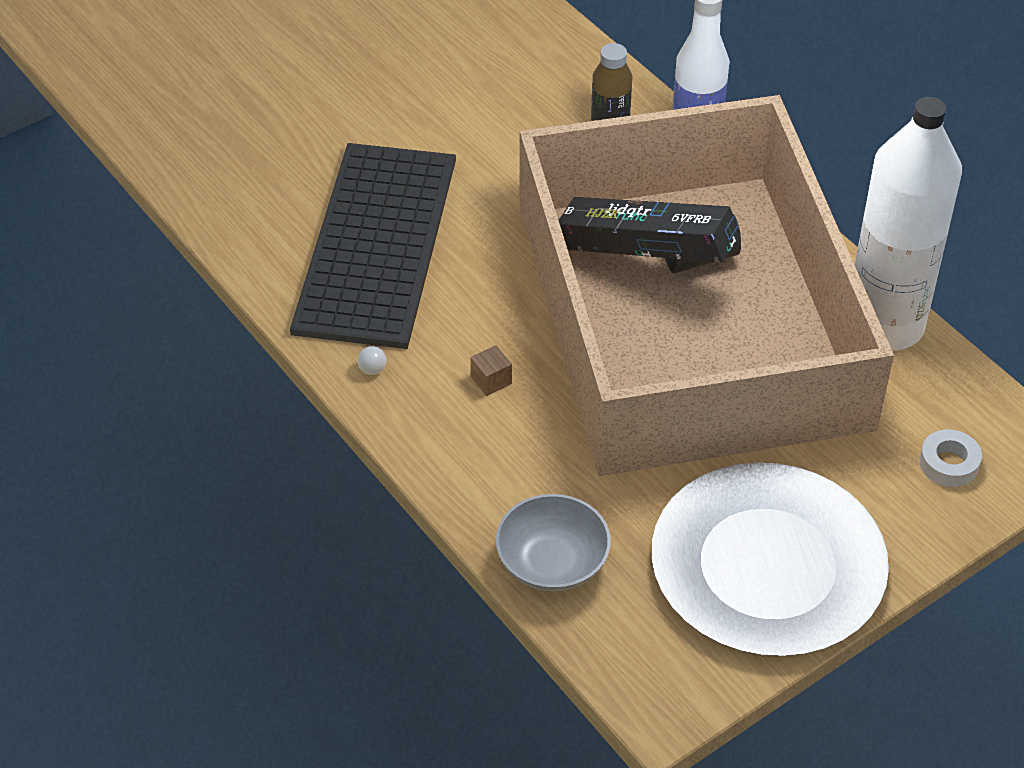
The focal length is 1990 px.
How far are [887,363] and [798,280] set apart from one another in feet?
0.81

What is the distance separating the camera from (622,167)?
7.441 feet

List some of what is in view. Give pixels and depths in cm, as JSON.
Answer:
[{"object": "block", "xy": [491, 370], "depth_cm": 209.7}]

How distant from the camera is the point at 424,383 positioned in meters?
2.13

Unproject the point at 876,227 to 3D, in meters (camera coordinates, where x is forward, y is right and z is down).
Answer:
(2.042, 0.374, -0.161)

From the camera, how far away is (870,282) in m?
2.10

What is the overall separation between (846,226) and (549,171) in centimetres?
109.1

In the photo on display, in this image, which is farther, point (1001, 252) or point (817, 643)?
point (1001, 252)

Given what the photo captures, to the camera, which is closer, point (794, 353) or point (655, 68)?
point (794, 353)

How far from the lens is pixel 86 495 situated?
2.86 meters

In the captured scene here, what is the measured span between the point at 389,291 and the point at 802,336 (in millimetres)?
455

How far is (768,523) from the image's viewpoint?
78.83 inches

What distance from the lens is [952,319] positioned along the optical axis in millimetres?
3087

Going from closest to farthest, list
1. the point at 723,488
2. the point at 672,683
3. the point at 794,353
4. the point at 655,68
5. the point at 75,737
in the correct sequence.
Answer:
the point at 672,683 < the point at 723,488 < the point at 794,353 < the point at 75,737 < the point at 655,68

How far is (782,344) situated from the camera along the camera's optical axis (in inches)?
85.05

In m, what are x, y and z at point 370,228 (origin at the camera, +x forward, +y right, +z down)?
(2.258, -0.161, -0.176)

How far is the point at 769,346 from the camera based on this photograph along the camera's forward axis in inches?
84.98

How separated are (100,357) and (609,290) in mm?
1106
